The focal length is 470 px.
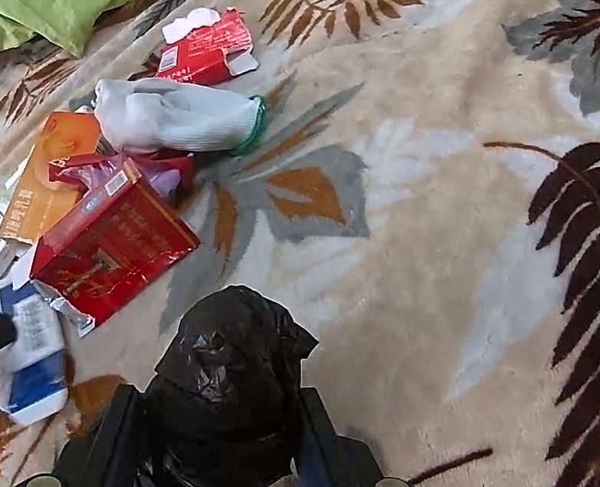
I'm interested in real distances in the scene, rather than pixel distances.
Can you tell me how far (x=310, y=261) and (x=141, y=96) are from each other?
0.437 feet

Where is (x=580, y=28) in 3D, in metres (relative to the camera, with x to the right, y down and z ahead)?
(0.176, -0.130, 0.228)

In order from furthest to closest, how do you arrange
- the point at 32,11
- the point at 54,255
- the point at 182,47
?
the point at 32,11 > the point at 182,47 > the point at 54,255

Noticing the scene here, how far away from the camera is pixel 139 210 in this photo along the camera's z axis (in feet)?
0.70

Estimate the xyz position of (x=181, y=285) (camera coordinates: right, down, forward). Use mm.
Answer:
(-59, 21, 231)

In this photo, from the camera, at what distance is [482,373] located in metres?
0.15

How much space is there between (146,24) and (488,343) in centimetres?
44.3

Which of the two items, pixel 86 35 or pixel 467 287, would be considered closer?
pixel 467 287

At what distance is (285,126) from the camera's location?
0.27 meters

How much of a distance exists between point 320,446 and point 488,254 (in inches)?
4.78

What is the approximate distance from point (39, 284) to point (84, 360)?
48 millimetres

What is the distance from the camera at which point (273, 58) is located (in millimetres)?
313

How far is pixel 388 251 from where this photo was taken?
0.20 meters

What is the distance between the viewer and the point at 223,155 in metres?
0.28

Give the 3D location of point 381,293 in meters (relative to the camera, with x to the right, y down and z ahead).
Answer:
(0.033, 0.020, 0.189)

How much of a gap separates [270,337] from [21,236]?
0.22m

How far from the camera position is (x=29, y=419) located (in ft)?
0.67

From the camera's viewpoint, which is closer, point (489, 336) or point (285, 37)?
point (489, 336)

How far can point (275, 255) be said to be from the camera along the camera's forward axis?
0.724 ft

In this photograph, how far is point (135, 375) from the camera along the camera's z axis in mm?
207

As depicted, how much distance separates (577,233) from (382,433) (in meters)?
0.11

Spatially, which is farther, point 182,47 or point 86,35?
point 86,35

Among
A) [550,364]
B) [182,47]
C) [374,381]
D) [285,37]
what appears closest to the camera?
[550,364]
